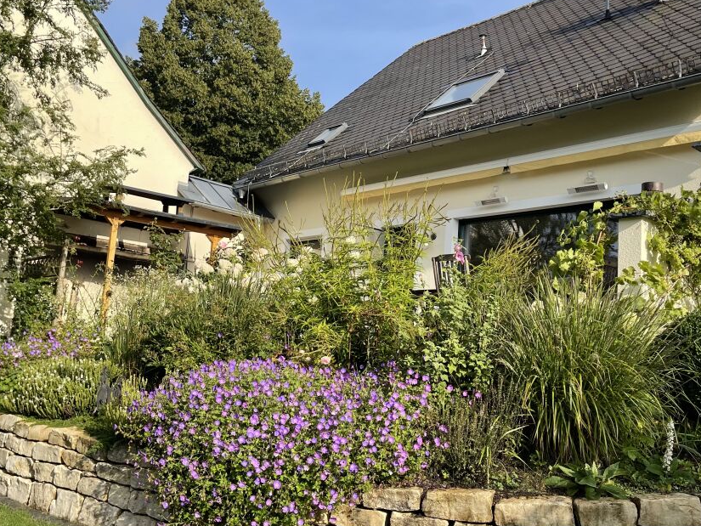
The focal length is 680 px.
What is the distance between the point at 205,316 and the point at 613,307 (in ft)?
10.2

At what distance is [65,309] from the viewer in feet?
29.4

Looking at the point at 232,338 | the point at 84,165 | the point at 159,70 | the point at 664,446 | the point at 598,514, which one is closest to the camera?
the point at 598,514

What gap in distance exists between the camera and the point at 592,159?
25.9ft

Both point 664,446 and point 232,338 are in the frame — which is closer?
point 664,446

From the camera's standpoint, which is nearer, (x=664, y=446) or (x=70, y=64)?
(x=664, y=446)

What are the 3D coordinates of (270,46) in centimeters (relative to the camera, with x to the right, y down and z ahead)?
(-299, -816, 2539)

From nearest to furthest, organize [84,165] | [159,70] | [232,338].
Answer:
1. [232,338]
2. [84,165]
3. [159,70]

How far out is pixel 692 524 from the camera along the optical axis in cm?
340

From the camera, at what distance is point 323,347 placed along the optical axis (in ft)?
16.1

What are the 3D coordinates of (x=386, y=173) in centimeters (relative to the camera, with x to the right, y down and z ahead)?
(57, -141, 1067)

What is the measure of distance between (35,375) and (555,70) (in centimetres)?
743

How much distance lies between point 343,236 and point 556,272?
75.2 inches

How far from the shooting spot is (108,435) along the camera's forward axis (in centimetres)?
502

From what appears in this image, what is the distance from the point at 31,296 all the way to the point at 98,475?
6848 millimetres

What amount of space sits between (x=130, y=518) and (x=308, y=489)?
147 centimetres

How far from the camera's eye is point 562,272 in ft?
19.0

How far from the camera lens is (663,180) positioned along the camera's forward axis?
714 centimetres

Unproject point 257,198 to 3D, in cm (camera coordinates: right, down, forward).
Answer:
(-190, -134, 1405)

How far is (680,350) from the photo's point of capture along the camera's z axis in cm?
431

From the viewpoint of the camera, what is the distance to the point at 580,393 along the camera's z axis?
3894 millimetres

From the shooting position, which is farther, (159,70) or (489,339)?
(159,70)

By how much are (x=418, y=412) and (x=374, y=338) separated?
0.96 m
